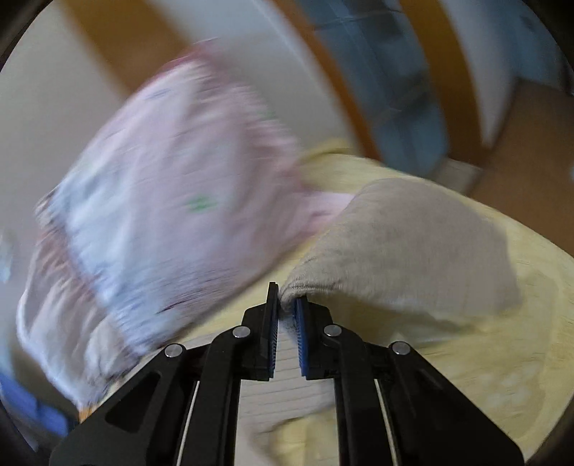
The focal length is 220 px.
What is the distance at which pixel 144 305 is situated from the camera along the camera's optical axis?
266 mm

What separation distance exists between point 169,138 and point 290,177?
0.609ft

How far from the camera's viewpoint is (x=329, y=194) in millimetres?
331

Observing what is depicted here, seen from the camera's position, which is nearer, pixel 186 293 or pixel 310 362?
pixel 310 362

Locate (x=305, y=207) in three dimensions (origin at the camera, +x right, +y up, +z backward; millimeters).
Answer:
(26, 37, -312)

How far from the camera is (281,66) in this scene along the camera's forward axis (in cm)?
36.7

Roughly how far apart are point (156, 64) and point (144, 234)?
1.046ft

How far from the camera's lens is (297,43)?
351mm

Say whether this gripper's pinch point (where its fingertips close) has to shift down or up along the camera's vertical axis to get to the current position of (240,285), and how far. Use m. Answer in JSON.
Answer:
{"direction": "down", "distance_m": 0.036}

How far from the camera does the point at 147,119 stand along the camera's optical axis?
23.8 cm

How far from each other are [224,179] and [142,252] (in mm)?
147

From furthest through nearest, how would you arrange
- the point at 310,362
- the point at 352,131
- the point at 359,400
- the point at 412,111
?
the point at 412,111, the point at 352,131, the point at 310,362, the point at 359,400

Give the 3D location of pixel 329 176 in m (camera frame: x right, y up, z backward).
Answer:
(0.074, 0.098, -0.367)

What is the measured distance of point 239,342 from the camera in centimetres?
6.9

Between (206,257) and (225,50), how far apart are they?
0.392 metres

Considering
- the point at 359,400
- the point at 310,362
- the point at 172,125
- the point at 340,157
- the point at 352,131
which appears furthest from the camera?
the point at 352,131

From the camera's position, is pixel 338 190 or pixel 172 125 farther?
pixel 338 190

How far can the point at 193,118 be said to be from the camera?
0.248 meters

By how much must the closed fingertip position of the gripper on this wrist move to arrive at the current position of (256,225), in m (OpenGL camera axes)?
(-0.039, 0.046, -0.144)

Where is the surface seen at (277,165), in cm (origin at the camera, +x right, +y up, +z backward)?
(-1.3, 9.9, -31.1)

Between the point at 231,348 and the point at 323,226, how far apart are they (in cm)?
24.8

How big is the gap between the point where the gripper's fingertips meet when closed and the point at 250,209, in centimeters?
16.2

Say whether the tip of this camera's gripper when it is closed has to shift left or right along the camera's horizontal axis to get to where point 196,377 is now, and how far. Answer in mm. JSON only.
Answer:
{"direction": "left", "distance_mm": 32}

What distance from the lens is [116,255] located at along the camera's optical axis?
0.247m

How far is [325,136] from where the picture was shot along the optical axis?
1.504 feet

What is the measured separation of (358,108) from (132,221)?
0.539 metres

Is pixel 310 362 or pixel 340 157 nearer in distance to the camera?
pixel 310 362
